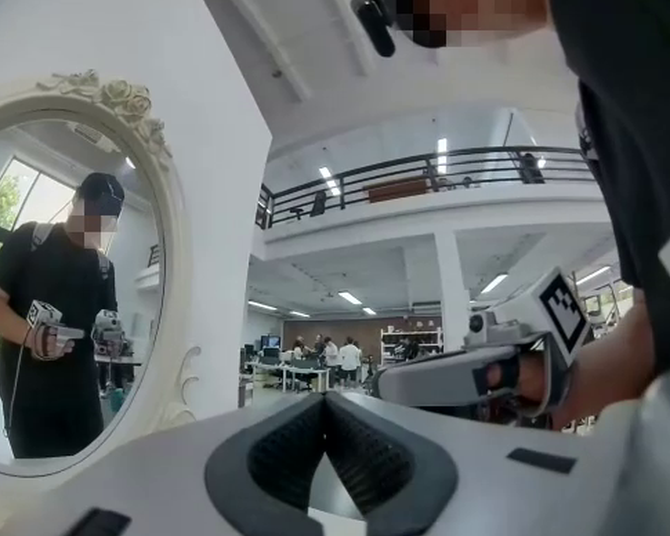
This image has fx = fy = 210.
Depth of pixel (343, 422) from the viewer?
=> 7.9 cm
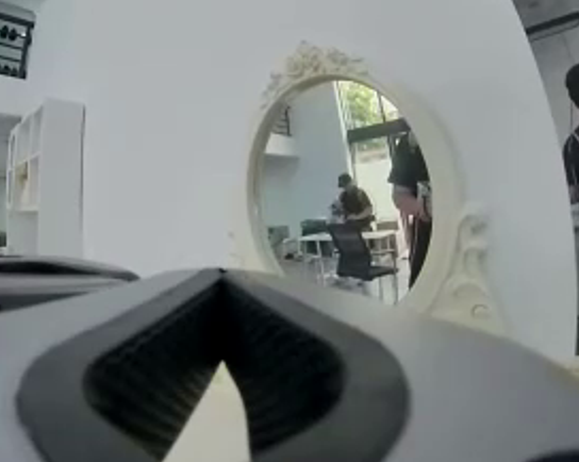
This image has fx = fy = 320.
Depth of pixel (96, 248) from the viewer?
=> 152.7 cm
